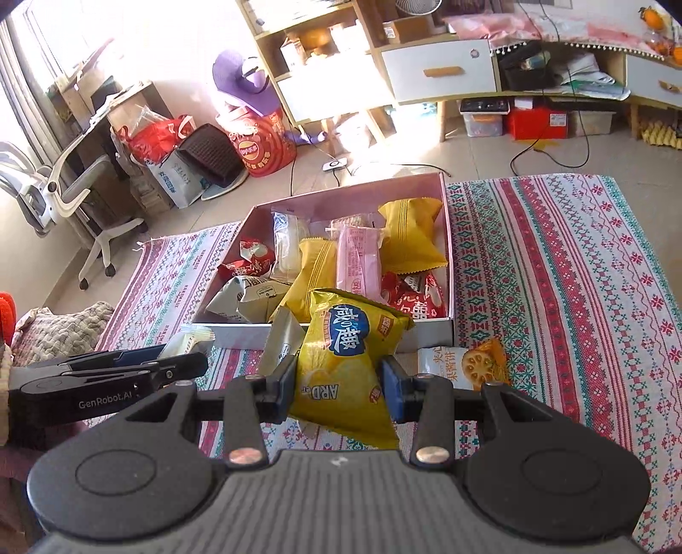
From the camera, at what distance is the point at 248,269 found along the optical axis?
344 millimetres

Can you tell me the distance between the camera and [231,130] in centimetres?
119.4

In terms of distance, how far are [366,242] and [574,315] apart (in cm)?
19.3

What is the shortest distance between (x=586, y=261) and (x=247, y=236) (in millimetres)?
394

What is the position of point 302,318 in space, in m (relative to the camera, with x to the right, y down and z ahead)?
(-0.030, 0.025, 0.268)

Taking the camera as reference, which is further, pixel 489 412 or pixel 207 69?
pixel 207 69

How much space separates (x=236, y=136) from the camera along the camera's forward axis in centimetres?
121.6

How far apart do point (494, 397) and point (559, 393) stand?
0.164m

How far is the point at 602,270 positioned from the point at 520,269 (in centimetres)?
9.0

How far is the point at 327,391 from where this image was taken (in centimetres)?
12.4

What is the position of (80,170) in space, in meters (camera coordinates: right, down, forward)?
(-1.694, -0.787, 1.453)

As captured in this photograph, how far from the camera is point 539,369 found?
0.201 meters

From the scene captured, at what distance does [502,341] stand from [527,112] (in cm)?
103.8

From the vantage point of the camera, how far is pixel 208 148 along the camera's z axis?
131.5 cm

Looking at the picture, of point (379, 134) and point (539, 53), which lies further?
point (379, 134)

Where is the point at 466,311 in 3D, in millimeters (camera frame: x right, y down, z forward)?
(110, 19, 257)

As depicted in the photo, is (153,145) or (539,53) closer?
(539,53)

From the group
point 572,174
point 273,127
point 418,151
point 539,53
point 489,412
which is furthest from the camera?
point 273,127

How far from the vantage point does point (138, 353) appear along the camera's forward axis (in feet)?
0.718

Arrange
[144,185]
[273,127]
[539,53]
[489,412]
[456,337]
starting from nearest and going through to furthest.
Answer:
[489,412]
[456,337]
[539,53]
[273,127]
[144,185]

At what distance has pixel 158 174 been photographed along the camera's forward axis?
133.1cm

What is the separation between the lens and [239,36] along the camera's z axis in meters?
1.009

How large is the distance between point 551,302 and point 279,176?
1.253 meters
